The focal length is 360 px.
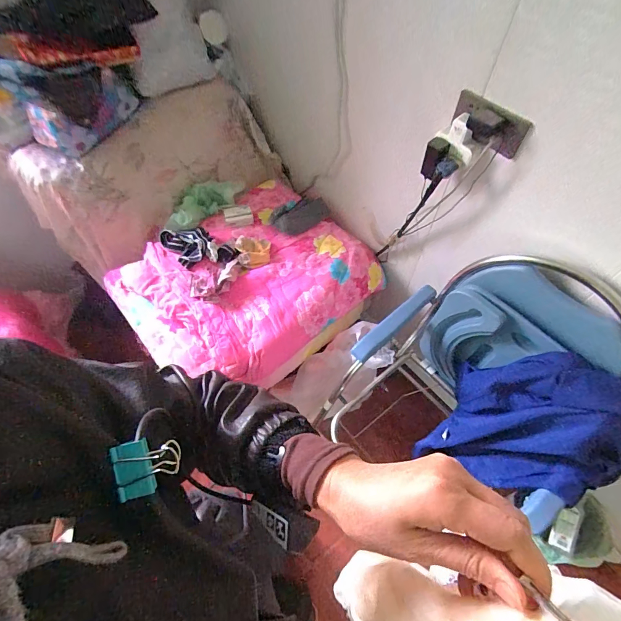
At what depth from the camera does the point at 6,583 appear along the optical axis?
0.406ft

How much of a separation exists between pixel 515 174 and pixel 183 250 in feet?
2.908

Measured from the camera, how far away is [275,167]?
1.466 metres

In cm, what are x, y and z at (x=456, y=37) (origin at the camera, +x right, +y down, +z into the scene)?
(29.3, -54.4, 75.7)

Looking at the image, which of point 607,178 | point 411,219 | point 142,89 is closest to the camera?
point 607,178

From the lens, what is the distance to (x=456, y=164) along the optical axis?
75.4cm

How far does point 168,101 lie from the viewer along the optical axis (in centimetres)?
112.0

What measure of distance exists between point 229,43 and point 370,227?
71.2cm

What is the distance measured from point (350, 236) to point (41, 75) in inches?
36.67

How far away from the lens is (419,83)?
0.880m

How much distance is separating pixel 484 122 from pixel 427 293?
415mm

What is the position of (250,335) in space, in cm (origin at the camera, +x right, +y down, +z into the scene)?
(-16.8, 7.3, 99.1)

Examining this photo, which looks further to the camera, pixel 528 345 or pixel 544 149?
pixel 528 345

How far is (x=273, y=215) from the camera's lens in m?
1.235

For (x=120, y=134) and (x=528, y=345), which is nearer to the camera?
(x=528, y=345)

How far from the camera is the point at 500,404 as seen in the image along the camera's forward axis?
828mm

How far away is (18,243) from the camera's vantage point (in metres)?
1.144

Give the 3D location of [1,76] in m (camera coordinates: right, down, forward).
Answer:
(-0.747, -0.562, 0.888)

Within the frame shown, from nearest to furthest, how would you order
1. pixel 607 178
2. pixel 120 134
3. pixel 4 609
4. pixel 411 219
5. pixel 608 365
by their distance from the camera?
1. pixel 4 609
2. pixel 607 178
3. pixel 608 365
4. pixel 411 219
5. pixel 120 134

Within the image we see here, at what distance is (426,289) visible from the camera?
961mm

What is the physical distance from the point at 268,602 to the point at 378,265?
3.433 feet

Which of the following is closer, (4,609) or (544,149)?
(4,609)

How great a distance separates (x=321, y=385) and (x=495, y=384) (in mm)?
525
